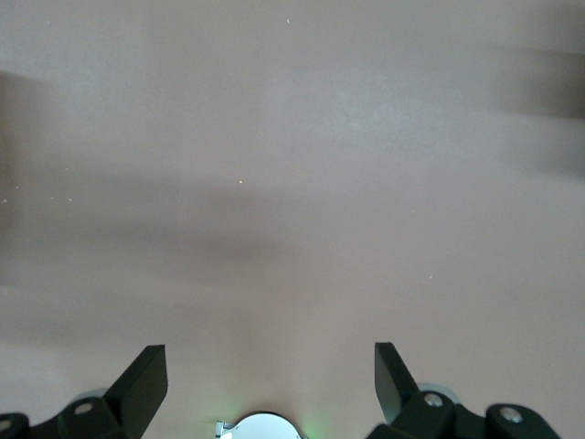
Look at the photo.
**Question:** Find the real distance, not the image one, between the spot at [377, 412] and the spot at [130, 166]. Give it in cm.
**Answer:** 68 centimeters.

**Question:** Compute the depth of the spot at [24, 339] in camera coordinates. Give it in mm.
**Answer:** 707 millimeters.

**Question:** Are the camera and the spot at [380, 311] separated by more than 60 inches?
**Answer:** Nope.

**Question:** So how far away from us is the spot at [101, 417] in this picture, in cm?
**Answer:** 10 centimeters.

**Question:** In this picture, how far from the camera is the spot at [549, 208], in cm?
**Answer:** 62 centimeters.

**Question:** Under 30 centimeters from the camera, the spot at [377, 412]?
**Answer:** Nope.

